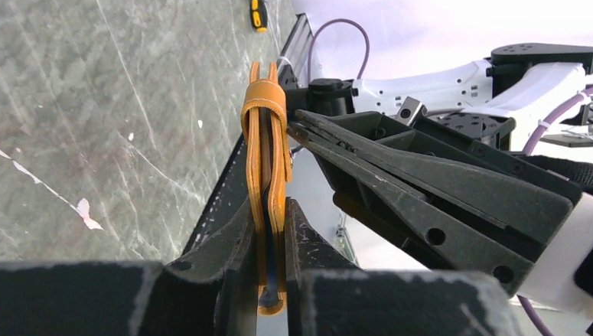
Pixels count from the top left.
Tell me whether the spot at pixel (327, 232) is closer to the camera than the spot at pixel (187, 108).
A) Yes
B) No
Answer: B)
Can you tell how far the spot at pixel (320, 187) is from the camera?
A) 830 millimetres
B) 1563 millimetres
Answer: A)
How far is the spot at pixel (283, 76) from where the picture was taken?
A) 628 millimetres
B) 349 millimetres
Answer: A)
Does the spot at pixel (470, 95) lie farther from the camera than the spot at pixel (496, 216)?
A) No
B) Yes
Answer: B)
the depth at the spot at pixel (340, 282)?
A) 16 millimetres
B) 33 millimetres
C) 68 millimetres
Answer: B)
